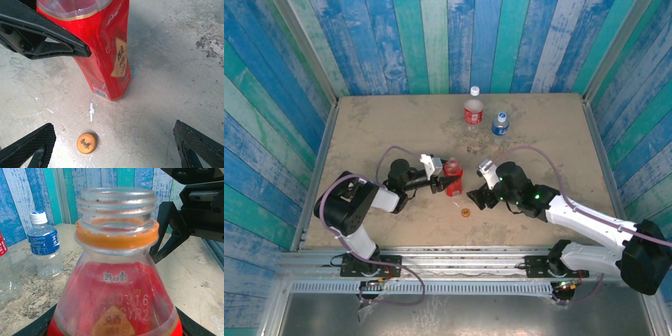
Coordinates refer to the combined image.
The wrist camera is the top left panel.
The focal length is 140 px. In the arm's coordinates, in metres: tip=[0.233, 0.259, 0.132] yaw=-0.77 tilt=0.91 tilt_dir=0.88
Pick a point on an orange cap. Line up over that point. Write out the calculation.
Orange cap: at (86, 143)
Where the gripper would land: (123, 138)
Error right in the picture ~ -0.055 m
Error up in the picture ~ -0.008 m
Picture right, in the arm's axes = (cos(yaw), sin(yaw)) = (cos(-0.77), sin(-0.77)) = (0.718, -0.696)
Picture up, in the arm's axes = (-sin(yaw), cos(yaw)) = (0.696, 0.718)
Move = error right * picture right + error up * picture up = -0.055 * (0.718, -0.696) + (-0.008) * (0.696, 0.718) = (-0.045, 0.033) m
Target = tip + move = (0.233, 0.259) + (-0.045, 0.033) = (0.188, 0.292) m
Distance to move = sqrt((-0.045)**2 + 0.033**2) = 0.056 m
Lined up before the move (within 0.02 m)? 0.056 >= 0.02, so no
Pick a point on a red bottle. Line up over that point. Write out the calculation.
Red bottle: at (109, 52)
Where the gripper would land: (123, 138)
Error right in the picture ~ -0.004 m
Error up in the picture ~ 0.062 m
Picture right, in the arm's axes = (cos(yaw), sin(yaw)) = (cos(-0.77), sin(-0.77)) = (0.718, -0.696)
Picture up, in the arm's axes = (-sin(yaw), cos(yaw)) = (0.696, 0.718)
Move = error right * picture right + error up * picture up = -0.004 * (0.718, -0.696) + 0.062 * (0.696, 0.718) = (0.040, 0.047) m
Target = tip + move = (0.233, 0.259) + (0.040, 0.047) = (0.273, 0.306) m
Distance to move = sqrt(0.040**2 + 0.047**2) = 0.062 m
Lined up before the move (within 0.02 m)? 0.062 >= 0.02, so no
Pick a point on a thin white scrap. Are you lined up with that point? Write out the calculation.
Thin white scrap: at (91, 110)
Where the gripper would land: (123, 138)
Error right in the picture ~ -0.053 m
Error up in the picture ~ 0.045 m
Picture right, in the arm's axes = (cos(yaw), sin(yaw)) = (cos(-0.77), sin(-0.77)) = (0.718, -0.696)
Picture up, in the arm's axes = (-sin(yaw), cos(yaw)) = (0.696, 0.718)
Move = error right * picture right + error up * picture up = -0.053 * (0.718, -0.696) + 0.045 * (0.696, 0.718) = (-0.007, 0.069) m
Target = tip + move = (0.233, 0.259) + (-0.007, 0.069) = (0.226, 0.328) m
Distance to move = sqrt((-0.007)**2 + 0.069**2) = 0.069 m
Lined up (within 0.02 m)? 0.069 >= 0.02, so no
